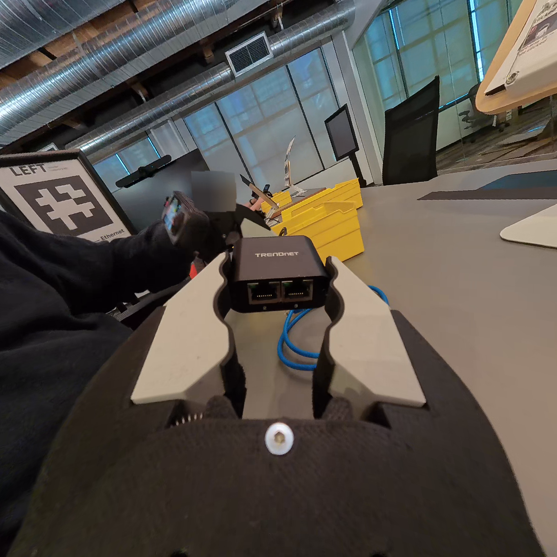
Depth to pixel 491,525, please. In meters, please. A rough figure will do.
About 0.04 meters.
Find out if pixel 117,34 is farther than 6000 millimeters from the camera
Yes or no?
no
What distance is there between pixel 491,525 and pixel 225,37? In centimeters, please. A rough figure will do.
Just about 557 centimeters.
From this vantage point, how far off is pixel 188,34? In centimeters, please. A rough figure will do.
I'd say 265 centimeters.
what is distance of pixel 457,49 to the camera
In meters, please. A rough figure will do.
4.53 meters.
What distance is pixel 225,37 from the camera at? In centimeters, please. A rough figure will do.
Approximately 382 centimeters.
